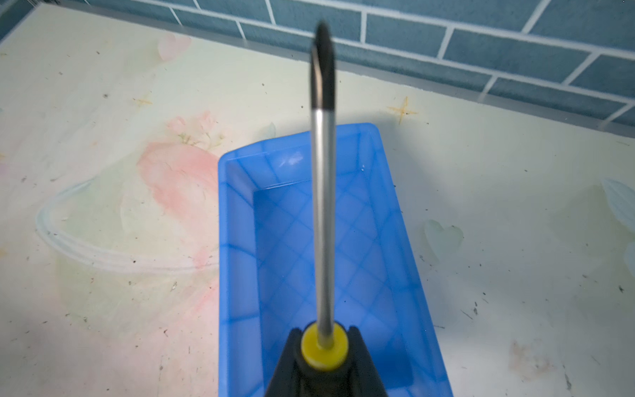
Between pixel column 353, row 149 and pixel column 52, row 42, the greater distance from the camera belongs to pixel column 52, row 42.
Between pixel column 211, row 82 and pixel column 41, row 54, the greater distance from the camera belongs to pixel column 41, row 54.
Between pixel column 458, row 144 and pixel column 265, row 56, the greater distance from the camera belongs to pixel column 265, row 56.
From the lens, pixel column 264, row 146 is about 20 cm away.
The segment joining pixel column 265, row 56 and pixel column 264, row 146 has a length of 19 cm.
